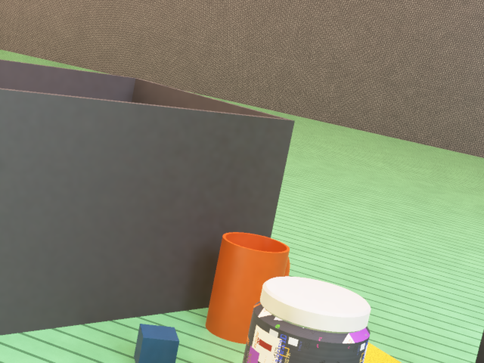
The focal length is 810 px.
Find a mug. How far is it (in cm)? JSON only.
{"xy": [243, 281], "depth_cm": 81.1}
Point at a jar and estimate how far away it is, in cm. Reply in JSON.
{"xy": [307, 324], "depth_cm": 56.5}
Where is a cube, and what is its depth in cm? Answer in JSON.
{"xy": [156, 344], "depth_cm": 70.5}
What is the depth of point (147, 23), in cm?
432.6
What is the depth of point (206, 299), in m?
0.905
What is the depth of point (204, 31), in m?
4.207
